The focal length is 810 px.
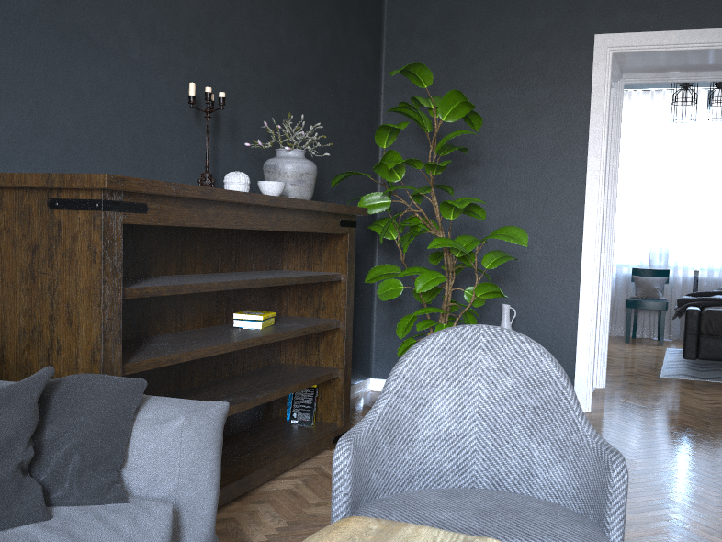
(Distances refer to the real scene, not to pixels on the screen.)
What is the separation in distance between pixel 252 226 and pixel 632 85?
7422mm

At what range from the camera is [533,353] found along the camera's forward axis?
1994 millimetres

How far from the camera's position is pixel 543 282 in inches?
198

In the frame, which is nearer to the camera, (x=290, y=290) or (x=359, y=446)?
(x=359, y=446)

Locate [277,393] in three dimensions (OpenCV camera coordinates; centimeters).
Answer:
(-35, 51, 341)

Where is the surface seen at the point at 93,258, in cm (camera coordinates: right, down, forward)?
(-75, -3, 234)

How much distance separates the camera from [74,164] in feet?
9.29

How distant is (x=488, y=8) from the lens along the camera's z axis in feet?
16.8

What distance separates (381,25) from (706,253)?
17.2ft

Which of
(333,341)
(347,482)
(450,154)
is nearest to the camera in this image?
(347,482)

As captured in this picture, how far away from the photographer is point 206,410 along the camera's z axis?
6.62 feet

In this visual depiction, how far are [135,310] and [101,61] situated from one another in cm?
89

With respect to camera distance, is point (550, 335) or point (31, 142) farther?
point (550, 335)

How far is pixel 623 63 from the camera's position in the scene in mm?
5381

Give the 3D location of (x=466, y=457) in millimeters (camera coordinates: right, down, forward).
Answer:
(265, 469, 2024)

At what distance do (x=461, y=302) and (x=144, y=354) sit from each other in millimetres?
2875

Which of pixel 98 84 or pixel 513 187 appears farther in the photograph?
pixel 513 187

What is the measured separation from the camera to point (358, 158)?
16.8 feet

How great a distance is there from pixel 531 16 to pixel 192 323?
2963 mm

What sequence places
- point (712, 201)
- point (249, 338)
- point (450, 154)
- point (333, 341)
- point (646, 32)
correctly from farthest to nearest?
point (712, 201), point (450, 154), point (646, 32), point (333, 341), point (249, 338)

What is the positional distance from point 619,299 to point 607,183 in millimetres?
3859

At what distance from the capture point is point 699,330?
249 inches

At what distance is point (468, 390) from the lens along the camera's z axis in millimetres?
2032
